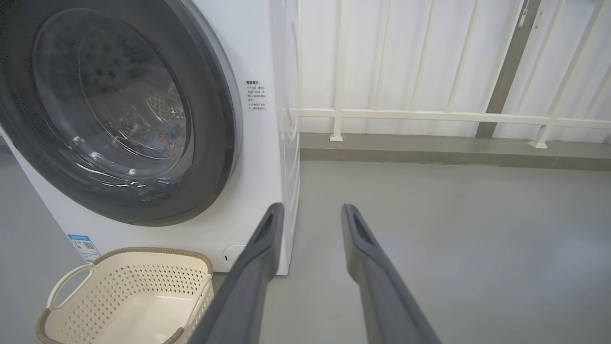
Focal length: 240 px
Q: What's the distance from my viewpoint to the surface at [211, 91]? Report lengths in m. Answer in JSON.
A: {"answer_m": 0.330}
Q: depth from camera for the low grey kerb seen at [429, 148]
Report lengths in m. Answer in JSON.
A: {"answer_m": 1.247}
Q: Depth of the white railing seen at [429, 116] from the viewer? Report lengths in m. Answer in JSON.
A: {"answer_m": 1.187}
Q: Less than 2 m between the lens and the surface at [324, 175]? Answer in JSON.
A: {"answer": true}
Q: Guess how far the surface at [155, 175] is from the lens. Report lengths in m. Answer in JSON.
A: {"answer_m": 0.465}
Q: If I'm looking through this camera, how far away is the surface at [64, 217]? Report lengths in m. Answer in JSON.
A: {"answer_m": 0.540}
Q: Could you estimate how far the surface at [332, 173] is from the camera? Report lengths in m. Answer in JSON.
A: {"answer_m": 1.112}
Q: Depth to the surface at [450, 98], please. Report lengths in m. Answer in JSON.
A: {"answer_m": 1.181}
